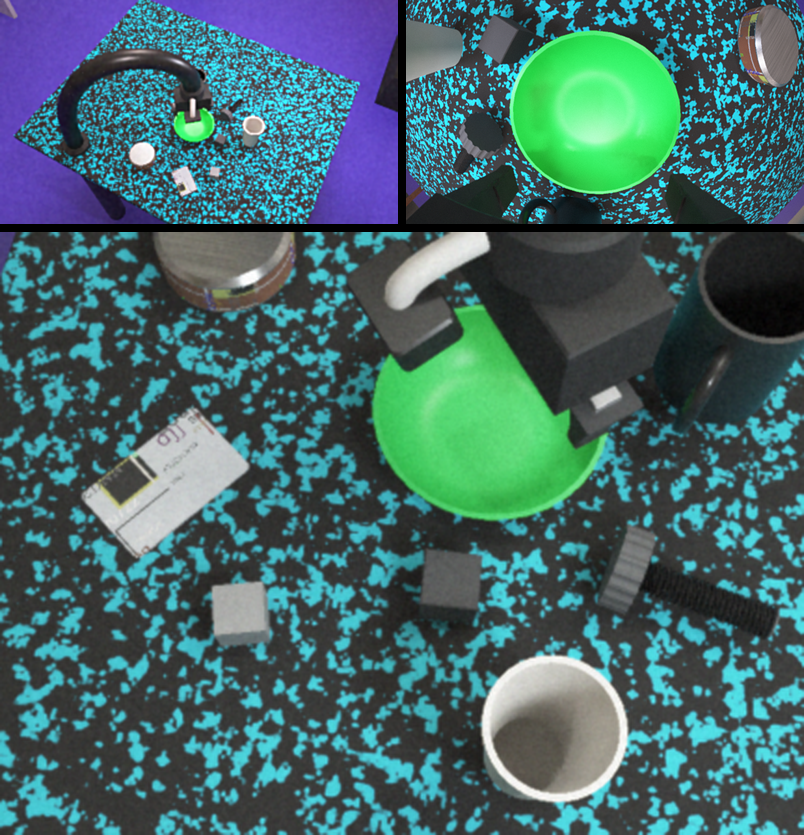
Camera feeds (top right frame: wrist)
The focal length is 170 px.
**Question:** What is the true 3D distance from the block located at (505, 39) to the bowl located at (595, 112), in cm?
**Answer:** 9.9 cm

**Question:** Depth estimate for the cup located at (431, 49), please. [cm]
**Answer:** 9.4 cm

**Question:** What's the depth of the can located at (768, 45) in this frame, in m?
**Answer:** 0.099 m

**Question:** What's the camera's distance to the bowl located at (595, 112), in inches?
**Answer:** 6.1 in

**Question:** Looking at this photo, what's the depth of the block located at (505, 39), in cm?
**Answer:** 11.1 cm

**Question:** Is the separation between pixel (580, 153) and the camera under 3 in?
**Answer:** nope

